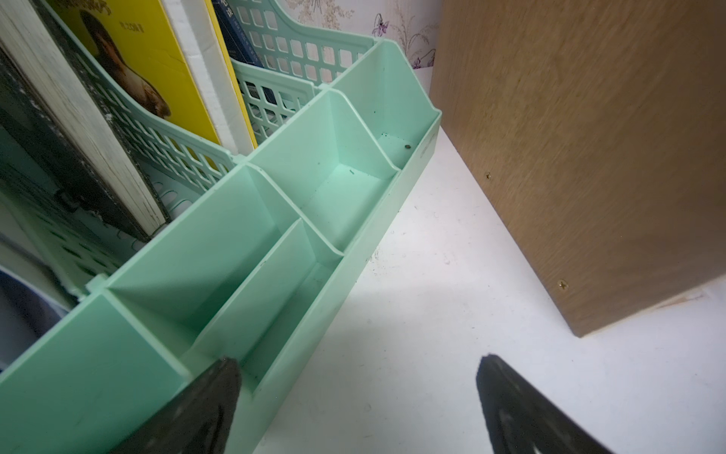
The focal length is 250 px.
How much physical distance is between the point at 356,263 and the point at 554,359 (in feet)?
0.441

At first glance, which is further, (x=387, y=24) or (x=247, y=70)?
(x=387, y=24)

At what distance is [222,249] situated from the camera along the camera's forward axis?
0.148 metres

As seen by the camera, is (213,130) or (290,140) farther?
(213,130)

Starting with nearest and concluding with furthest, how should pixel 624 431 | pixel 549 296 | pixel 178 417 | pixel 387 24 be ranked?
pixel 178 417 < pixel 624 431 < pixel 549 296 < pixel 387 24

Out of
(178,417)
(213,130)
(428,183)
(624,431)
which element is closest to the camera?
(178,417)

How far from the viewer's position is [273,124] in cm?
24.5

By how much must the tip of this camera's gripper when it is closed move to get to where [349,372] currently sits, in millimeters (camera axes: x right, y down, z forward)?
(-6, 37, 65)

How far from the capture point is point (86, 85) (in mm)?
158

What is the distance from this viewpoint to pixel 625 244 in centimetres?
12.0

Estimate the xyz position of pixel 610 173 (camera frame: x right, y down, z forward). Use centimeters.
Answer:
(12.0, -2.2, 12.2)

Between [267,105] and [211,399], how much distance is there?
21.5 centimetres

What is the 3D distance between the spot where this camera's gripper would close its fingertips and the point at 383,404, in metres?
0.075

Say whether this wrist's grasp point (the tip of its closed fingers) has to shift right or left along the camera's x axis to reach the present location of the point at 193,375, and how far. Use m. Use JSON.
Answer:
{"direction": "left", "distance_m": 0.057}

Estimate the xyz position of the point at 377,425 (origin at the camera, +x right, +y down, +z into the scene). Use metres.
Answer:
(0.011, 0.108, 0.145)

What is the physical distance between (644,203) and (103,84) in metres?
0.325

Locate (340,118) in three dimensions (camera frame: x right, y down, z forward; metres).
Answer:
(-0.013, -0.074, 0.189)

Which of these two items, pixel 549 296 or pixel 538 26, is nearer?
pixel 538 26

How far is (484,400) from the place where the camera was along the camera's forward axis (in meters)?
0.092

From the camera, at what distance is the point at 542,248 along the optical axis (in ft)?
0.568

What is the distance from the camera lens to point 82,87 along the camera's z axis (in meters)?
0.155

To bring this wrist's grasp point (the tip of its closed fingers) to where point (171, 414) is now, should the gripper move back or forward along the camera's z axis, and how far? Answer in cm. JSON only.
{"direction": "back", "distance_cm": 2.9}

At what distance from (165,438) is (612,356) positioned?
22.4 centimetres

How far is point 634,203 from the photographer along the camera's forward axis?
11.4 cm

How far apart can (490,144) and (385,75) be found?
0.112 m

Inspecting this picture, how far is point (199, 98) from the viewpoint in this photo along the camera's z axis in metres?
0.192

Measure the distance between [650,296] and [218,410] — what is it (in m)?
0.182
